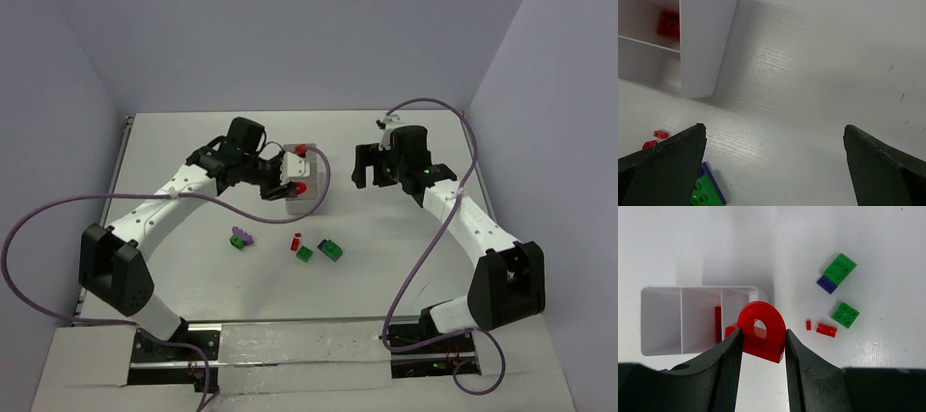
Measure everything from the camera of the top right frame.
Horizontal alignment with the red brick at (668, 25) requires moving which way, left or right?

Left

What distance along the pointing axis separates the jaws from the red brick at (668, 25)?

19.1 centimeters

